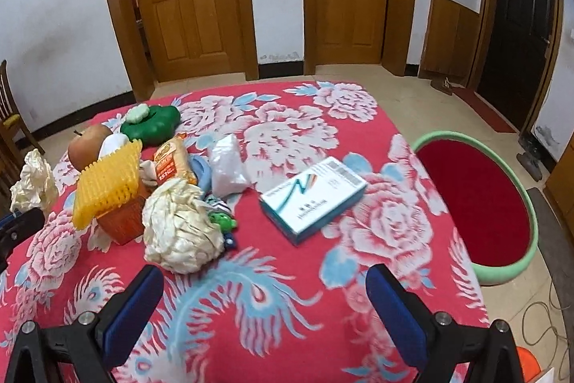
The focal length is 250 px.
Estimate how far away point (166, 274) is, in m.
0.184
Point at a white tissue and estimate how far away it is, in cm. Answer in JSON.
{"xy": [181, 238], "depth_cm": 15.6}
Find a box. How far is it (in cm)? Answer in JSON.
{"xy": [306, 202], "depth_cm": 20.2}
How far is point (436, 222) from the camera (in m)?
0.198
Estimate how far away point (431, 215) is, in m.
0.205
